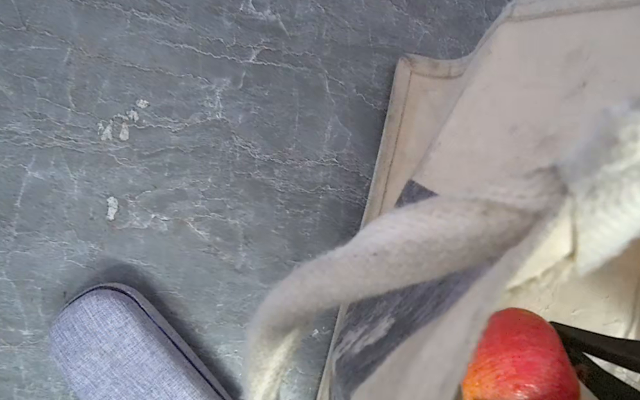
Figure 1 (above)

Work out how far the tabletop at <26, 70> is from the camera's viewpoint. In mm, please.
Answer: Approx. 311 mm
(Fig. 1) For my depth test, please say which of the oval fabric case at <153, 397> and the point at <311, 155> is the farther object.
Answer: The point at <311, 155>
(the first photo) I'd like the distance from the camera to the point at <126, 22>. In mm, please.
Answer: Approx. 319 mm
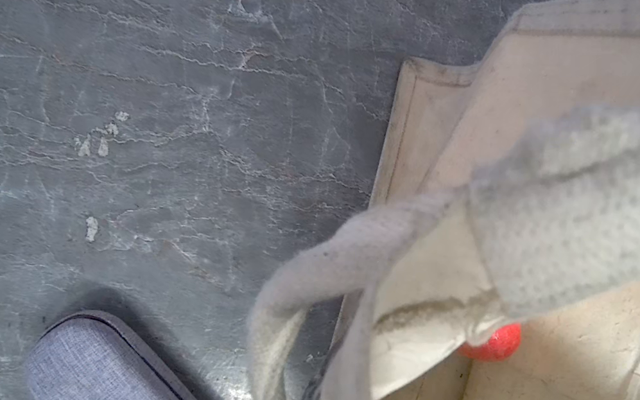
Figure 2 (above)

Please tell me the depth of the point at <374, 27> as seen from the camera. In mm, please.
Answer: Approx. 308 mm
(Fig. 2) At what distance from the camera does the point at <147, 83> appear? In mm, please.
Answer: Approx. 295 mm
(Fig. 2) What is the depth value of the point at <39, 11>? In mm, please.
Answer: Approx. 289 mm
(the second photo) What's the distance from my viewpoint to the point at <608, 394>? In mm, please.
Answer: Approx. 268 mm
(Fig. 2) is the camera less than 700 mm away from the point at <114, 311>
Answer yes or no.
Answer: Yes
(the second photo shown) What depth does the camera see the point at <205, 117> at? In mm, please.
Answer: Approx. 299 mm
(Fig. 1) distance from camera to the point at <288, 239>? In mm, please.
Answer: Approx. 329 mm
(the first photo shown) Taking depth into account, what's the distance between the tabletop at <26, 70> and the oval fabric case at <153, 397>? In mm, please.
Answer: Approx. 209 mm
